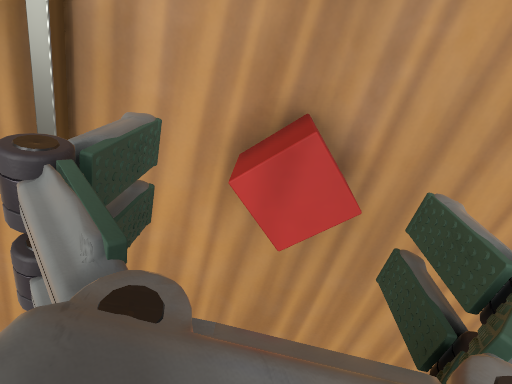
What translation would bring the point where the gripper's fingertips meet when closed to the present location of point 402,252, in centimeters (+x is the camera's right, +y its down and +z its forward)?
(5.5, 2.0, 0.1)

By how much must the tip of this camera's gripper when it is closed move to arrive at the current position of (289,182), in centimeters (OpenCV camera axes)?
(1.9, -1.5, 12.6)

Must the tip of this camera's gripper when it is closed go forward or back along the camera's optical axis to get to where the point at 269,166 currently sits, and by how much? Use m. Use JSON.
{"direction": "forward", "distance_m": 0.121}

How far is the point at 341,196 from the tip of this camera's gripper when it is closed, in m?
0.144

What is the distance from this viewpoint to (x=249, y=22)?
273 millimetres

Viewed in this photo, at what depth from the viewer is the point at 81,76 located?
30.6 cm

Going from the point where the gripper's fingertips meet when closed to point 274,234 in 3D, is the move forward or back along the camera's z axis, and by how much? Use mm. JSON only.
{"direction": "forward", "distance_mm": 151}

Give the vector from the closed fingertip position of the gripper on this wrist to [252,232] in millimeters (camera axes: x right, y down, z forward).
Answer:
(-15, 46, 248)

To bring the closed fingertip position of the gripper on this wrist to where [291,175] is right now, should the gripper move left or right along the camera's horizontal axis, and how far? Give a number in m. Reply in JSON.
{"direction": "right", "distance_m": 0.020}

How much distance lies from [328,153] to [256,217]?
0.291ft

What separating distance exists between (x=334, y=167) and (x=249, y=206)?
3.31 inches

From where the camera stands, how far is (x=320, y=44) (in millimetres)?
276

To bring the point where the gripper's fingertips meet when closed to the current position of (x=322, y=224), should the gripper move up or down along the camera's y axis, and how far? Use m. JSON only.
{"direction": "down", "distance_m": 0.024}

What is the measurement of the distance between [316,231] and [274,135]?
110 millimetres

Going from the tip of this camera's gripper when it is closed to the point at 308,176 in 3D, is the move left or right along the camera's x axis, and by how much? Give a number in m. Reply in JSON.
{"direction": "right", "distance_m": 0.035}

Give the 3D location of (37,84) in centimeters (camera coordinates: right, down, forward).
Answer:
(-22.2, -10.9, 29.2)

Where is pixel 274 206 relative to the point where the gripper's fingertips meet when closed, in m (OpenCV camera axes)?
(0.006, 0.007, 0.138)

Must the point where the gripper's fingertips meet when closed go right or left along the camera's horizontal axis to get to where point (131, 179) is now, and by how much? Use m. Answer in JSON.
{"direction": "left", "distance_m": 0.055}

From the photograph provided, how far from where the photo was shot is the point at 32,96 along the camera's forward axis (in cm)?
32.0

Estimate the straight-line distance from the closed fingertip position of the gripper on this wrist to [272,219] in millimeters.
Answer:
145
